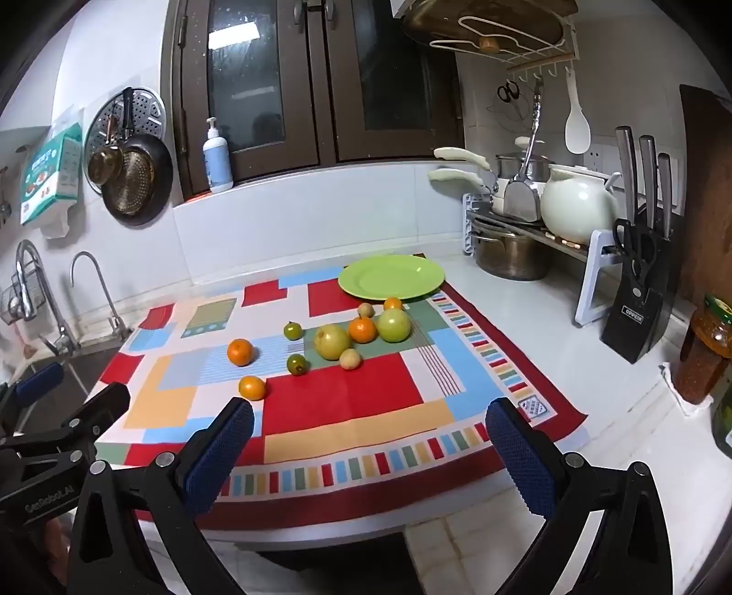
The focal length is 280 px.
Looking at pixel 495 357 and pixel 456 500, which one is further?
pixel 495 357

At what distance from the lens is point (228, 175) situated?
541mm

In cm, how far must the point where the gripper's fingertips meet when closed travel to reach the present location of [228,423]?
6.8

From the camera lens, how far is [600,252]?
31.5cm

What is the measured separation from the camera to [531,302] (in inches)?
18.92

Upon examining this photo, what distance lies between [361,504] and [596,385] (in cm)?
33.0

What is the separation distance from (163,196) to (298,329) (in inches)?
18.60

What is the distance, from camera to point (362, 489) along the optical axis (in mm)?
220

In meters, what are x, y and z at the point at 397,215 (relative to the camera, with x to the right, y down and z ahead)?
(0.067, -0.244, 0.661)

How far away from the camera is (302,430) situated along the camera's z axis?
285 mm

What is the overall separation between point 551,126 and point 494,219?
306mm

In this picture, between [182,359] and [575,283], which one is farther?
[575,283]

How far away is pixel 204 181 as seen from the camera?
1.846 ft

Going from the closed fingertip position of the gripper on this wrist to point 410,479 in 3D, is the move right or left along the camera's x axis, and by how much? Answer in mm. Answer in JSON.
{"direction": "right", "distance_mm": 35}

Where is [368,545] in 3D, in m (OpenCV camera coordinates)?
(-0.001, 0.201, 0.185)

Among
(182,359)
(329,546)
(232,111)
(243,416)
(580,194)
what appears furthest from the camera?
(232,111)

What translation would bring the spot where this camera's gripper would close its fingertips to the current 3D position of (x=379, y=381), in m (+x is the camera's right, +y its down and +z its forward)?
(0.011, 0.047, 0.217)

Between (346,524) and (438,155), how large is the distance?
2.210 ft

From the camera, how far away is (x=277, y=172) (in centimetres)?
60.7

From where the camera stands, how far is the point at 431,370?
1.162 ft

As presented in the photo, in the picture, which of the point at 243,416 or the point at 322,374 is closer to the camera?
the point at 243,416

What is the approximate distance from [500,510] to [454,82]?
2.957 feet

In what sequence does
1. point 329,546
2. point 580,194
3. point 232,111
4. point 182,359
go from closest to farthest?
point 329,546 → point 580,194 → point 182,359 → point 232,111

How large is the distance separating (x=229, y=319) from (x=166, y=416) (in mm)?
263

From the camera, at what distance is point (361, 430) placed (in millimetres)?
281

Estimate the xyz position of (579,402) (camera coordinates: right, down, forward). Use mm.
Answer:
(259, 109, 265)

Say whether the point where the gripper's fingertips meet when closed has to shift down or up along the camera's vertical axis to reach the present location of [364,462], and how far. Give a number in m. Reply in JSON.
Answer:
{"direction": "down", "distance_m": 0.106}
